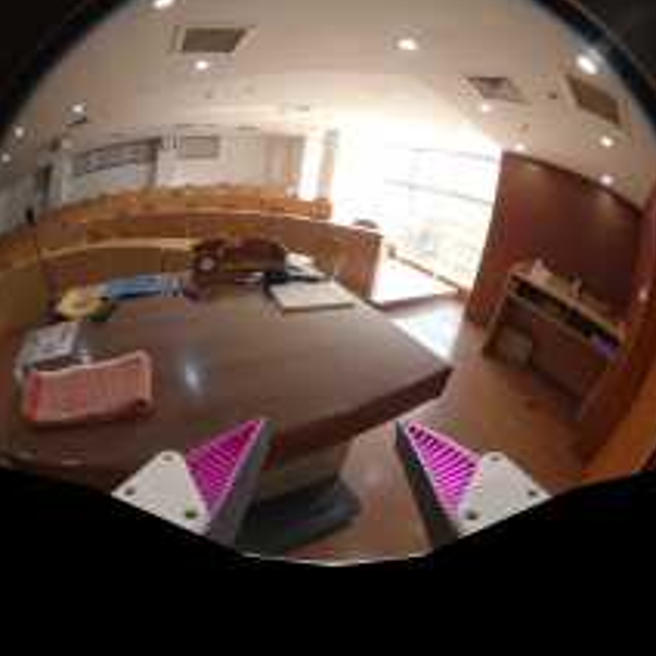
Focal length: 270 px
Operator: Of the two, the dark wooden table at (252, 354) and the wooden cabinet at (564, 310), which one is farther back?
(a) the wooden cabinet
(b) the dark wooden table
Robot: (a) the wooden cabinet
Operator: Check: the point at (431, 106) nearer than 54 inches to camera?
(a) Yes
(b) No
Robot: (b) No
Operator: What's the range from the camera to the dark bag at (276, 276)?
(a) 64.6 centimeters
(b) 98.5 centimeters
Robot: (b) 98.5 centimeters
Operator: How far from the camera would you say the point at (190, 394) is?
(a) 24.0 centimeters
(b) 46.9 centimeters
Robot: (b) 46.9 centimeters
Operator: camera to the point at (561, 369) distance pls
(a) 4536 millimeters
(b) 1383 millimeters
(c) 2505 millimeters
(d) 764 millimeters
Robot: (c) 2505 millimeters
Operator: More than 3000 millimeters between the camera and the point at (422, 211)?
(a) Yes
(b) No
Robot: (a) Yes
